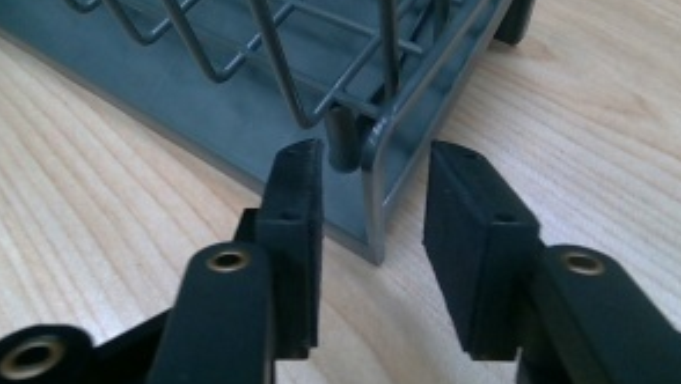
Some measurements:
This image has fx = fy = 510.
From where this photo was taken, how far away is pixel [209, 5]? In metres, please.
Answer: 0.162
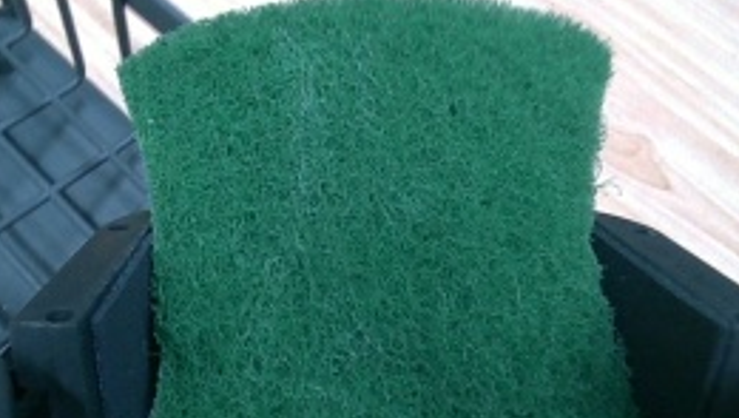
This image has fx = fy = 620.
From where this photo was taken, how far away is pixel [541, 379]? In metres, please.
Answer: 0.075
